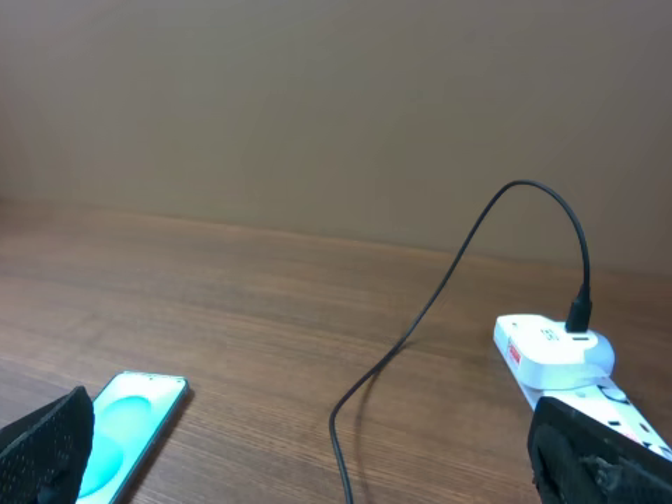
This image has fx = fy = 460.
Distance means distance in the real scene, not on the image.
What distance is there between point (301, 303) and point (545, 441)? Approx. 0.416 m
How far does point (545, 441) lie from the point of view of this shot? Approx. 0.091 m
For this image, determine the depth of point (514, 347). Approx. 0.352 m
